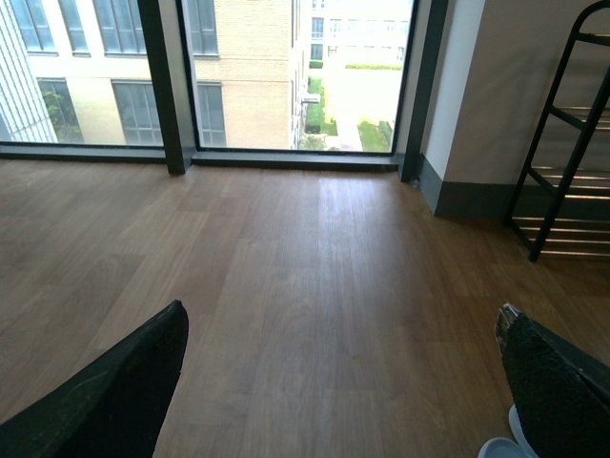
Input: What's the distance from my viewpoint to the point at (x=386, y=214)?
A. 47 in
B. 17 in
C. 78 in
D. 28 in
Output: A
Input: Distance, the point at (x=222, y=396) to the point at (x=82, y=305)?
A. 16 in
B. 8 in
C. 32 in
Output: A
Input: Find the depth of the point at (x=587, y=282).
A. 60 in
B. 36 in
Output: B
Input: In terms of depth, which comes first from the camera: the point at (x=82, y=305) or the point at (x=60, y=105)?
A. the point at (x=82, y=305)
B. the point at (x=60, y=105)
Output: A
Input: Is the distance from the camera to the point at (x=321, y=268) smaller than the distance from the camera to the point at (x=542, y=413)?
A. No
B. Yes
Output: A
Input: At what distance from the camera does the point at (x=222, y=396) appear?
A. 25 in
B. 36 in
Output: A
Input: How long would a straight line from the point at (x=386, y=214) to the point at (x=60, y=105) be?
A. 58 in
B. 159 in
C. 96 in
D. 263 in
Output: A
